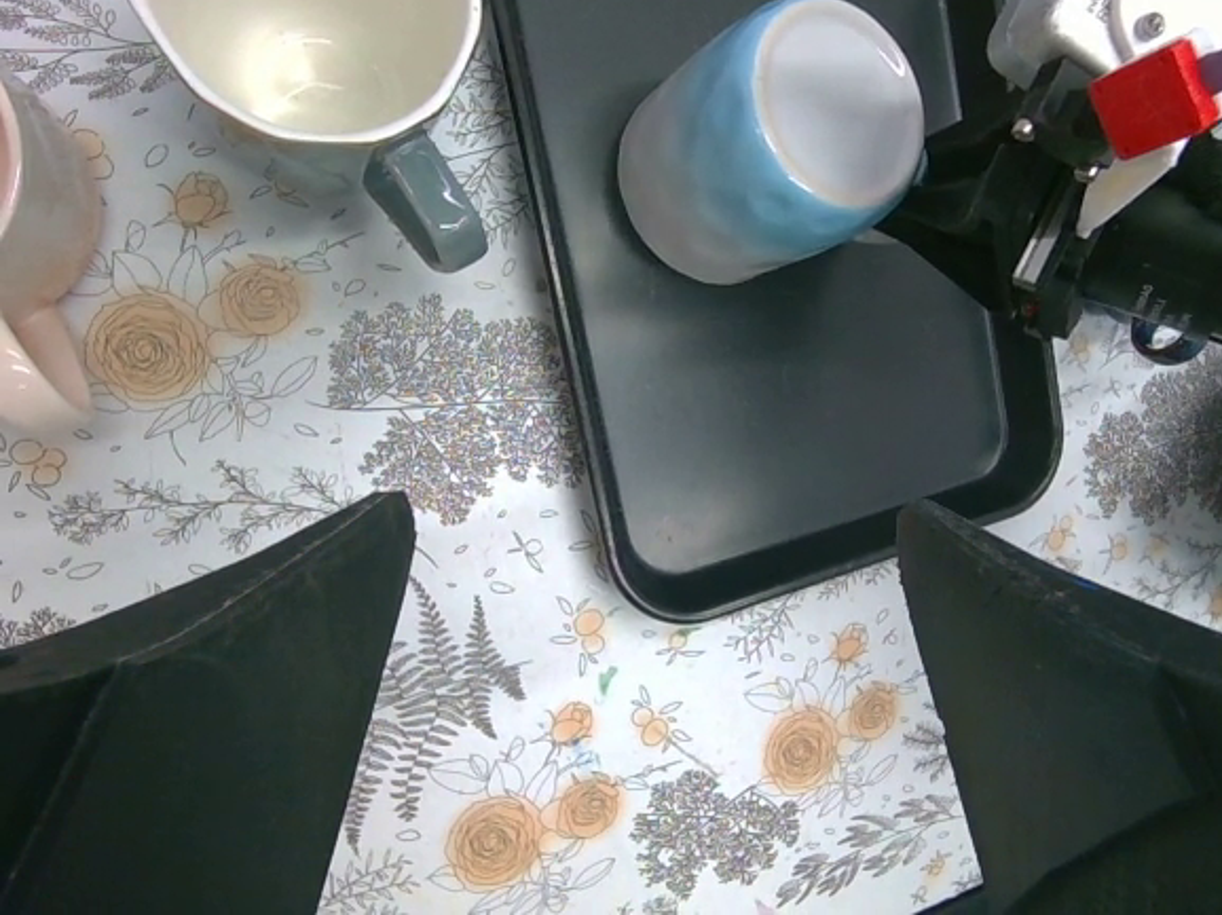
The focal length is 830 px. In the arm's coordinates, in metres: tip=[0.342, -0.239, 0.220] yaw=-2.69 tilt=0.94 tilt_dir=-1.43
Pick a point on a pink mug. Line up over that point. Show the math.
Pink mug: pixel (49, 191)
Spot straight below the gripper: (466, 457)
Error right in the image ≈ -0.125 m
Error up in the image ≈ 0.079 m
Image right, in the arm's axes = (cos(yaw), sin(yaw)) = (cos(-2.69), sin(-2.69)) = (-0.900, -0.436)
Image up, in the arm's axes = (-sin(yaw), cos(yaw)) = (0.436, -0.900)
Move = error right · image right + error up · image up = -0.125 · (-0.900, -0.436) + 0.079 · (0.436, -0.900) = (0.147, -0.017) m
New position = tip + move = (0.342, -0.239) + (0.147, -0.017) = (0.489, -0.256) m
Distance to move = √(0.147² + (-0.017)²) = 0.148 m
Already lined up (within 0.02 m)? 0.148 ≥ 0.02, so no
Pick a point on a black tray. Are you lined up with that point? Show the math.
Black tray: pixel (768, 417)
Spot straight below the gripper: (466, 457)
Error right in the image ≈ 0.134 m
Error up in the image ≈ 0.016 m
Image right, in the arm's axes = (cos(yaw), sin(yaw)) = (cos(-2.69), sin(-2.69)) = (-0.900, -0.436)
Image up, in the arm's axes = (-sin(yaw), cos(yaw)) = (0.436, -0.900)
Move = error right · image right + error up · image up = 0.134 · (-0.900, -0.436) + 0.016 · (0.436, -0.900) = (-0.114, -0.073) m
New position = tip + move = (0.342, -0.239) + (-0.114, -0.073) = (0.228, -0.312) m
Distance to move = √((-0.114)² + (-0.073)²) = 0.135 m
Lined up (within 0.02 m)? 0.135 ≥ 0.02, so no
